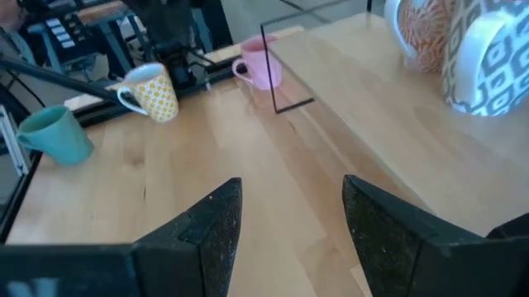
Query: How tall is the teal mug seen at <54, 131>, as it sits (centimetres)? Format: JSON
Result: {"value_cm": 9.4}
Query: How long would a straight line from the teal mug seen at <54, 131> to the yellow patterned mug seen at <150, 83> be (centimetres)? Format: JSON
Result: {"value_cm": 19.4}
